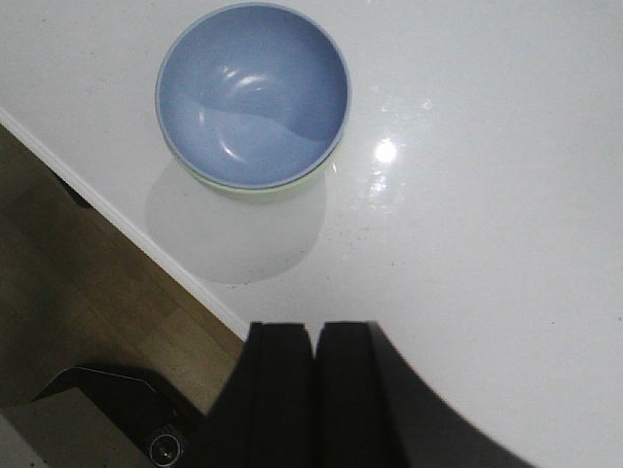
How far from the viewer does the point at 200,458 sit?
7.5cm

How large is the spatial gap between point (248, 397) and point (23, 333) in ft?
3.789

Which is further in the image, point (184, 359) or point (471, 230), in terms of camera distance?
point (184, 359)

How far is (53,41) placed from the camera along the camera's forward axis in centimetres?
45.2

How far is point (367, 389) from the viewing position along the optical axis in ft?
0.308

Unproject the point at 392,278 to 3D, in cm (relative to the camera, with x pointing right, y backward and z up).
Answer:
(6.0, -37.9, -3.3)

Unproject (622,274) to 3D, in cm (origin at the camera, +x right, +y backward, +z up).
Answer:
(23.3, -38.6, -3.0)

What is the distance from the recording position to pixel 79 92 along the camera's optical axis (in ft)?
1.420

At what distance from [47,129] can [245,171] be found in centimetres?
17.4

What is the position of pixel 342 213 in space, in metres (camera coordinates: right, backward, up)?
(0.025, -0.398, 0.016)

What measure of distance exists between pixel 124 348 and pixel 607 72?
3.168 ft

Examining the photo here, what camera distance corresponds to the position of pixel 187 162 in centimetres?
34.0

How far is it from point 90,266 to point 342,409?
1.147 m

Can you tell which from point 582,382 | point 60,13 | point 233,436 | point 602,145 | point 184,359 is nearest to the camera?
point 233,436

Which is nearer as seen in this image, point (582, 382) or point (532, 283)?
point (582, 382)

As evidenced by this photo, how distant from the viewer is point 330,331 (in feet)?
0.370

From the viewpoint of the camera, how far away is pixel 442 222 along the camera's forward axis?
0.397 meters

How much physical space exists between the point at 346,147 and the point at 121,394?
0.767 m

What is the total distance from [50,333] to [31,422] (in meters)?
0.390

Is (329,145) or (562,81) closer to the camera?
(329,145)

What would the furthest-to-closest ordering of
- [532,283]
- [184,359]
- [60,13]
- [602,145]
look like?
[184,359] → [60,13] → [602,145] → [532,283]

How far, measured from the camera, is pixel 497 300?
37.5 centimetres

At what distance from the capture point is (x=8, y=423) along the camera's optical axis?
2.185 feet
